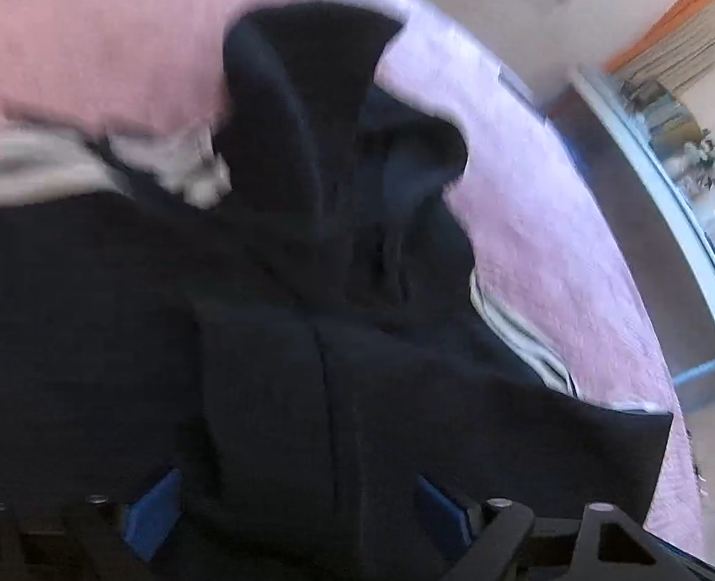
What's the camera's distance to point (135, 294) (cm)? 16.7 centimetres
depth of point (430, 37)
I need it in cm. 77.0 centimetres
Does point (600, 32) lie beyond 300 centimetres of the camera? no
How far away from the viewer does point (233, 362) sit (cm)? 16.7 centimetres
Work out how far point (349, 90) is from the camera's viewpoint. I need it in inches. 10.5 inches
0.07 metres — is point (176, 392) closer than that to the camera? no
